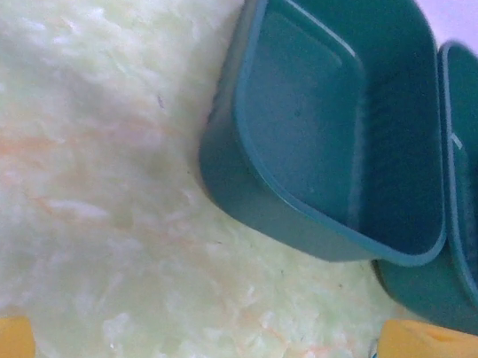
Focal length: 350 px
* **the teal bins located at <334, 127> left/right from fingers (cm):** right by 11
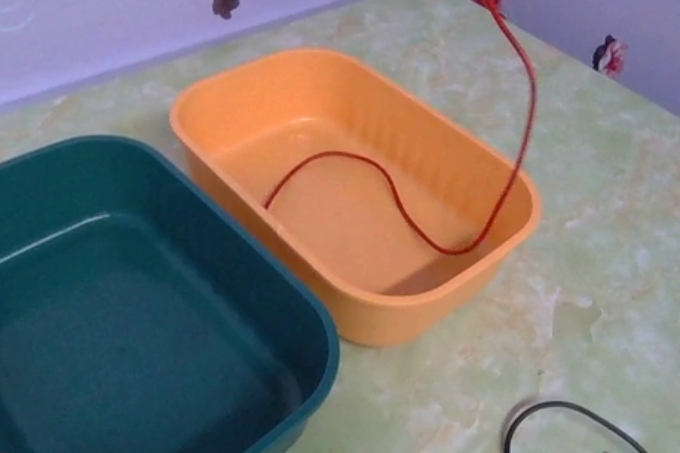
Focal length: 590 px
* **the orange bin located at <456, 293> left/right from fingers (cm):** right by 8
